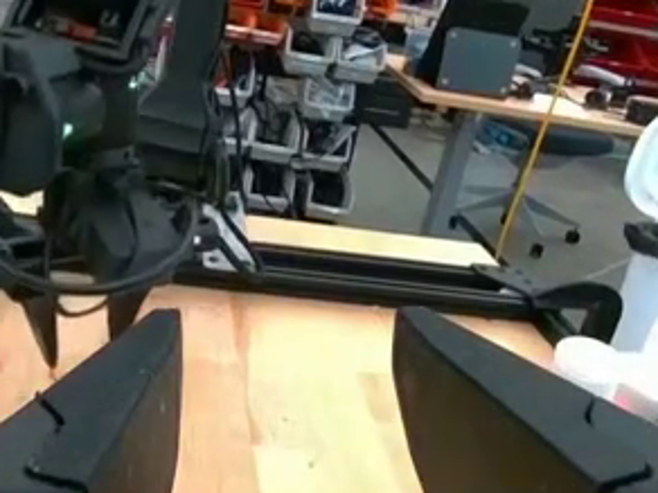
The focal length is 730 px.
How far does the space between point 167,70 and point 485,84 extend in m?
1.79

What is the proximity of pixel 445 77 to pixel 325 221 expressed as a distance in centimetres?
59.3

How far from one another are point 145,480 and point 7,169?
0.30 metres

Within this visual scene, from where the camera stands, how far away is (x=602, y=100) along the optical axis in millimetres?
2521

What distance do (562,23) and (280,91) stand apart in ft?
2.95

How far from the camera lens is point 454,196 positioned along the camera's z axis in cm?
268.7

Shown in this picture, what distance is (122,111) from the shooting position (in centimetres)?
41.0

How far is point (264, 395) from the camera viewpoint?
0.54 metres

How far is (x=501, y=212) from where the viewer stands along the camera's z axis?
3431 mm

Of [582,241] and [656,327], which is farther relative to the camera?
[582,241]

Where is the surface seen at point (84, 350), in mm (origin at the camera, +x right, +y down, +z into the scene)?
(-183, 78, 532)

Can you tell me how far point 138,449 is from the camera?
0.243 ft

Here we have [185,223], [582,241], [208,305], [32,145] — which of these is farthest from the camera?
[582,241]

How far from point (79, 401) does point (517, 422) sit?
43 millimetres

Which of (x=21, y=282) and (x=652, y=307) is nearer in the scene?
(x=21, y=282)

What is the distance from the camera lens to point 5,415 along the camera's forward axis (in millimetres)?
449

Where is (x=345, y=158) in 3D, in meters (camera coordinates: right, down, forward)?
(0.046, -0.276, 2.322)

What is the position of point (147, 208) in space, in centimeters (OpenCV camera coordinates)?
(-10.9, -2.3, 42.7)

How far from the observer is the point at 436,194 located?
8.799 feet

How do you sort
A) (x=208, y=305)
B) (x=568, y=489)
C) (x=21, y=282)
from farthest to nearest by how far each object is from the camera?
(x=208, y=305) > (x=21, y=282) > (x=568, y=489)

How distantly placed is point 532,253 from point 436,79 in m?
1.27

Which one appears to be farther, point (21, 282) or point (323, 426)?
point (323, 426)

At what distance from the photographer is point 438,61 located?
2.20 m
